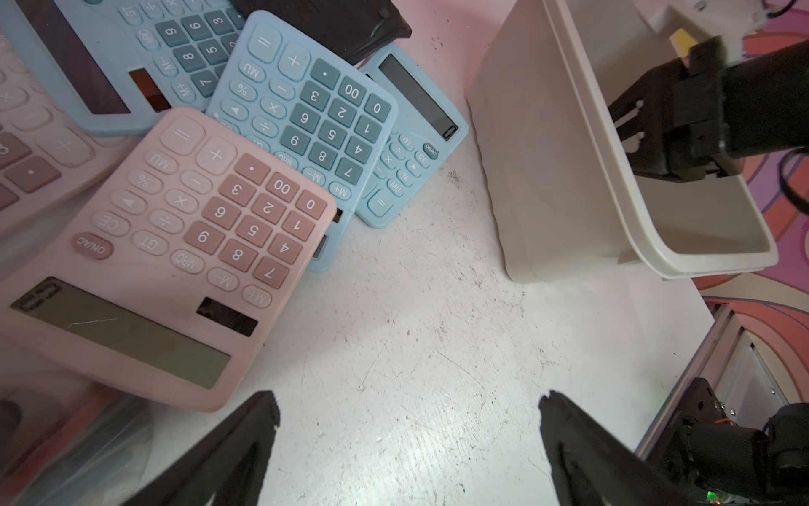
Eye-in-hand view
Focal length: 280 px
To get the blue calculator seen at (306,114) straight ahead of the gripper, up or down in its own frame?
up
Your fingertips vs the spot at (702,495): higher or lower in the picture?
higher
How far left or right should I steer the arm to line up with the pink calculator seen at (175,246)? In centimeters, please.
left 13.6
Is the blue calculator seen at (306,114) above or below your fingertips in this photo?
above
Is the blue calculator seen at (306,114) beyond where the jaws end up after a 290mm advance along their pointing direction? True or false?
false
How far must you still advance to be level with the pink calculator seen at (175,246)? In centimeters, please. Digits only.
8.8
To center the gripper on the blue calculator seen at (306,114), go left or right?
left
